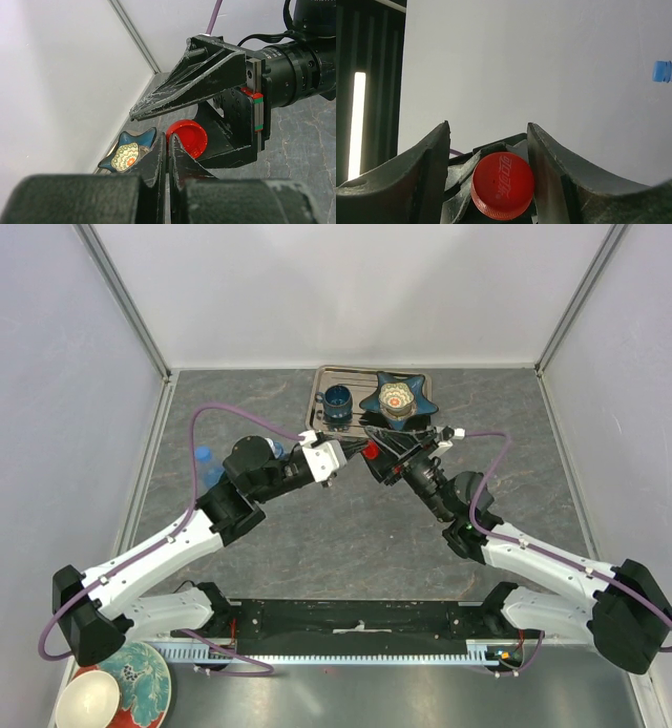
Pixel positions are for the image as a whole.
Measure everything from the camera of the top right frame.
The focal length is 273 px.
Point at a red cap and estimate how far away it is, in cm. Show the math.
Pixel: (503, 185)
Opposite edges: (502, 151), (502, 220)
Span in the image = 220 − 151 = 69 px
Physical span ≈ 3.0 cm
Distance = focal length × physical span / span in the image = 273 × 3.0 / 69 = 11.9 cm
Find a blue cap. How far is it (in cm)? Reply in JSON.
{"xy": [662, 71], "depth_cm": 39.5}
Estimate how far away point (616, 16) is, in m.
0.698
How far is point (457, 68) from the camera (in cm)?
85.7
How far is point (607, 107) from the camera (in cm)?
71.0
